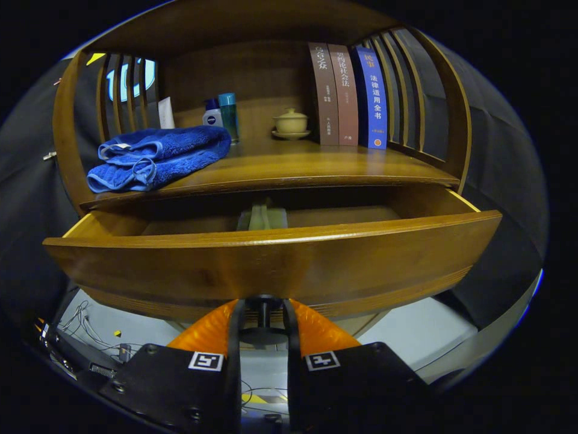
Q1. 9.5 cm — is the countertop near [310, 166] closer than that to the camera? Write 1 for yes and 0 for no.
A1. 0

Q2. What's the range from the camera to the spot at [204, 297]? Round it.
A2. 13 cm

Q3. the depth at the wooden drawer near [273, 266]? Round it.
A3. 12 cm

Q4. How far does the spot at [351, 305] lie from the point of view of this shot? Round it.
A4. 15 cm

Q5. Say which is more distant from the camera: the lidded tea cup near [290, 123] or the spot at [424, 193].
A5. the lidded tea cup near [290, 123]

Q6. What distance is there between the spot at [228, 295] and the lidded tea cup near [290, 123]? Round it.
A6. 38 cm

